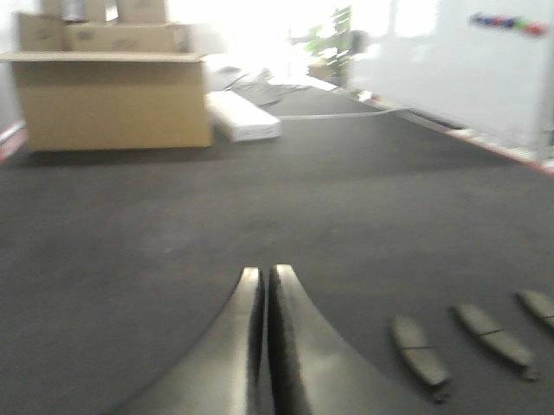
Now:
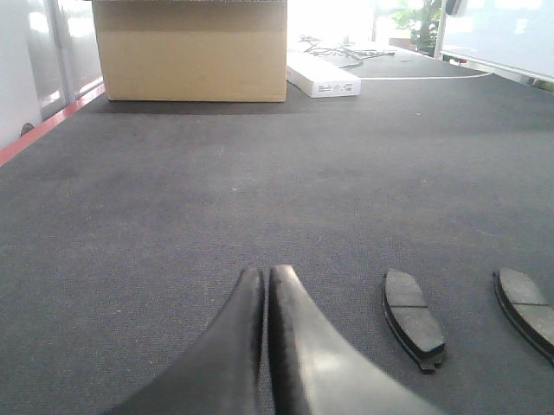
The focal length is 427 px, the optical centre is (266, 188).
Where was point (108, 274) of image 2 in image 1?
[53, 353]
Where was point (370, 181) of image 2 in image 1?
[290, 233]
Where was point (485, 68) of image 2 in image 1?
[388, 103]
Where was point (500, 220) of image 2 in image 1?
[395, 265]
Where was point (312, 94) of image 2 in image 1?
[235, 138]
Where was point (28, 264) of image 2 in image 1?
out of view
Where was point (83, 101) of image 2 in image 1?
[3, 153]
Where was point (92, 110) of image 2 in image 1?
[15, 164]
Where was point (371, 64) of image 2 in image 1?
[288, 100]
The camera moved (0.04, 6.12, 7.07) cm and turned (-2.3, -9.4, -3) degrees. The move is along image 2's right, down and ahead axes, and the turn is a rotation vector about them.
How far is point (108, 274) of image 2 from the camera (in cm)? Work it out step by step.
Same point in image 1: (53, 353)
Lens distortion: small
Without the rotation = (53, 353) rotated by (2.3, 9.4, 3) degrees = (130, 315)
Parallax in y = 315 - 274 = 41 px
Pixels from centre = 315 - 188 = 127 px
Depth = (focal length · move down - pixels from centre · move ahead) / parallax = (427 · 6.12 - 127 · 7.07) / 41 = (2613.24 - 897.89) / 41 = 1715.35 / 41 = 41.8 cm
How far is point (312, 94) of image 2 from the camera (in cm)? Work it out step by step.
Same point in image 1: (235, 138)
Lens distortion: small
Without the rotation = (235, 138) rotated by (2.3, 9.4, 3) degrees = (308, 121)
Parallax in y = 121 - 94 = 27 px
Pixels from centre = 121 - 188 = -67 px
Depth = (focal length · move down - pixels from centre · move ahead) / parallax = (427 · 6.12 - (-67) · 7.07) / 27 = (2613.24 - (-473.69)) / 27 = 3086.93 / 27 = 114.3 cm
